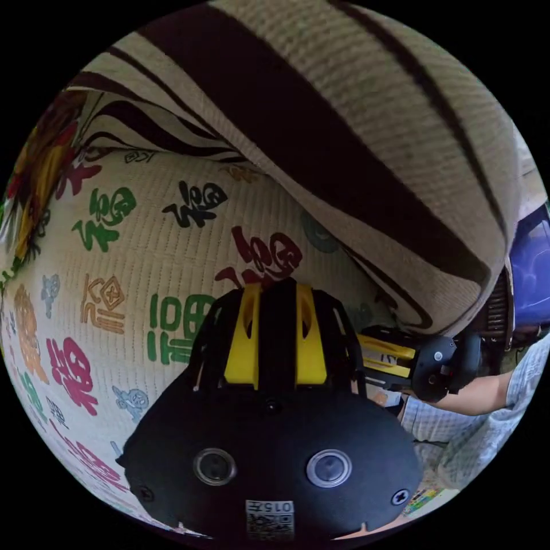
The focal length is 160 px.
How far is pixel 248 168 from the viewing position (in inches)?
9.33

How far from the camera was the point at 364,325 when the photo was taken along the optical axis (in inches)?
11.19

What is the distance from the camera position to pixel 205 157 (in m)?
0.20

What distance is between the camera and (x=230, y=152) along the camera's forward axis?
18.6 cm
